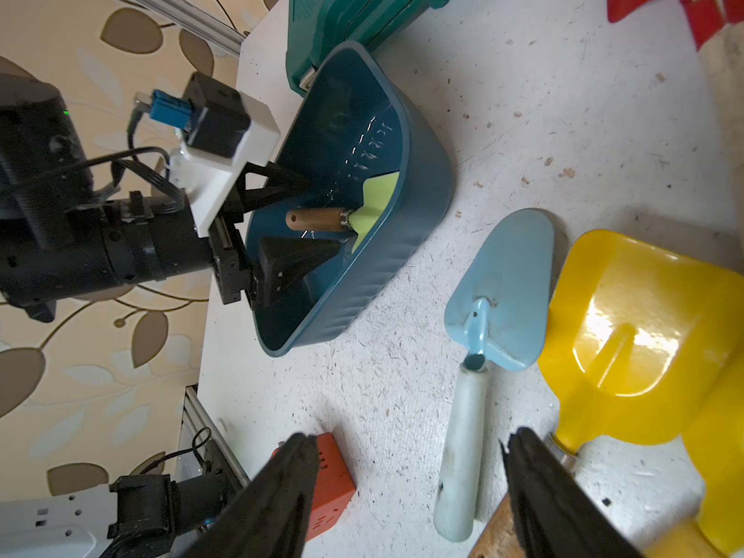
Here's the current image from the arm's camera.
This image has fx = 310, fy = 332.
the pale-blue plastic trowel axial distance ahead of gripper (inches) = 3.4
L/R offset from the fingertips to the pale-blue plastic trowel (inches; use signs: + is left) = -2.0
